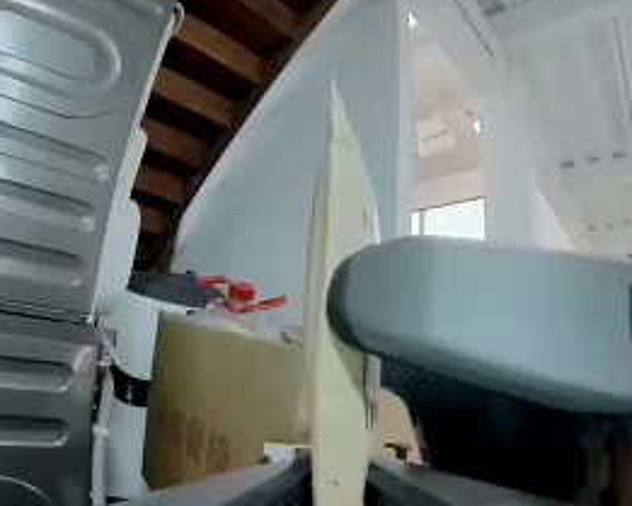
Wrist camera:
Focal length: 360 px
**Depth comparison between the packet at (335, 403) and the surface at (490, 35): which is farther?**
surface at (490, 35)

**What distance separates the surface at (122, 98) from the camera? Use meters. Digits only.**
0.62

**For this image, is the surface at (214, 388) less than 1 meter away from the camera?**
yes

